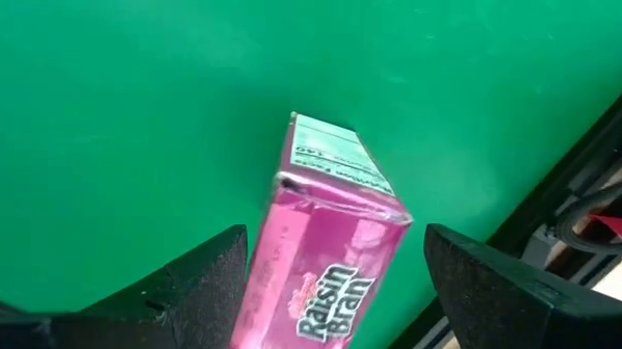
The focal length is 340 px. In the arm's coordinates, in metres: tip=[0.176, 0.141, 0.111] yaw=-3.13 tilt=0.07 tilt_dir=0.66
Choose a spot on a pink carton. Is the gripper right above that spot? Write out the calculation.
Pink carton: pixel (338, 219)
Where the gripper would land: (344, 243)
Error right in the picture ≈ -0.003 m
Error up in the picture ≈ 0.012 m
Picture right, in the arm's axes = (cos(yaw), sin(yaw)) = (cos(-3.13), sin(-3.13)) = (-1.000, -0.012)
Picture up, in the arm's axes = (-sin(yaw), cos(yaw)) = (0.012, -1.000)
Move = error right × picture right + error up × picture up = -0.003 × (-1.000, -0.012) + 0.012 × (0.012, -1.000) = (0.003, -0.012) m
Goal = tip + move = (0.176, 0.141) + (0.003, -0.012) = (0.179, 0.129) m
Distance to move = √(0.003² + (-0.012)²) = 0.012 m
Lined up (within 0.02 m)? 0.012 < 0.02, so yes
